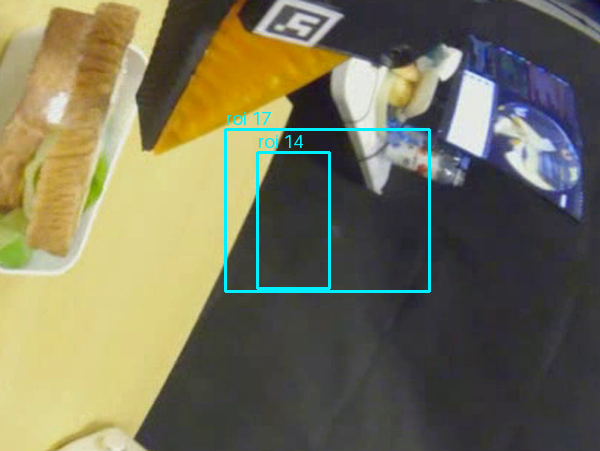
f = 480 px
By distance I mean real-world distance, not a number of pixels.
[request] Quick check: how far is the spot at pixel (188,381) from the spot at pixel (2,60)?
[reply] about 0.762 m
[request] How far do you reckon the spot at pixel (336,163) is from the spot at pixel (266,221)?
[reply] about 0.208 m
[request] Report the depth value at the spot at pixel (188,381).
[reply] about 0.833 m
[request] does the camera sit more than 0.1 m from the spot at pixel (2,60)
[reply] yes
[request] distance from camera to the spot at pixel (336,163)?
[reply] about 1.003 m
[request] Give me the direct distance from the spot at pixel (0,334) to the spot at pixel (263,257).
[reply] about 0.662 m
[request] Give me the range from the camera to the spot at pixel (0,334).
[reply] about 0.284 m
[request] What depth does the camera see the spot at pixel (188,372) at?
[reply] about 0.840 m
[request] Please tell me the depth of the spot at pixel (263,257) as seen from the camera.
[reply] about 0.931 m
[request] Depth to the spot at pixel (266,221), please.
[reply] about 0.964 m
